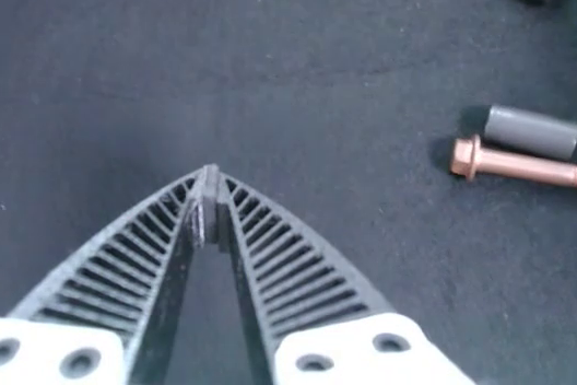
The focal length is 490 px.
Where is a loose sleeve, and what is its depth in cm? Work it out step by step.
Position in the image: (531, 132)
Opposite edges: (525, 153), (535, 112)
Size in pixels = √((535 − 525)² + (153 − 112)²) = 42 px
Physical size ≈ 1.8 cm
Depth = focal length × physical size / size in pixels = 490 × 1.8 / 42 = 21.0 cm
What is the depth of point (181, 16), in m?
0.309
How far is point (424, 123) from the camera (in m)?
0.235
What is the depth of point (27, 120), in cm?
31.3
